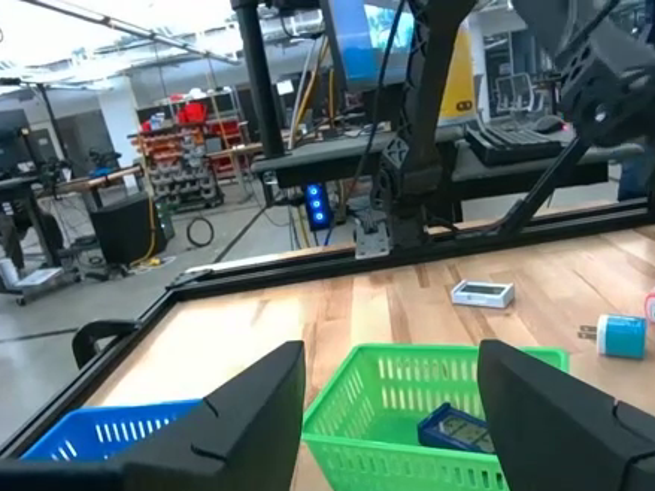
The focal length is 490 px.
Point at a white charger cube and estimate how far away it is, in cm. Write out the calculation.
Position in the image: (473, 293)
Opposite edges: (452, 292), (513, 296)
Size in pixels = √((513 - 452)² + (296 - 292)²) = 61 px
Real size ≈ 6.6 cm
Depth = focal length · real size / size in pixels = 490 · 6.6 / 61 = 53.0 cm
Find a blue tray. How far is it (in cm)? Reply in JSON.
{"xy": [96, 432], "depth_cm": 34.9}
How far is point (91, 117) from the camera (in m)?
4.496
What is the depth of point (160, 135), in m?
4.657
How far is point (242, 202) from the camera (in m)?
5.190
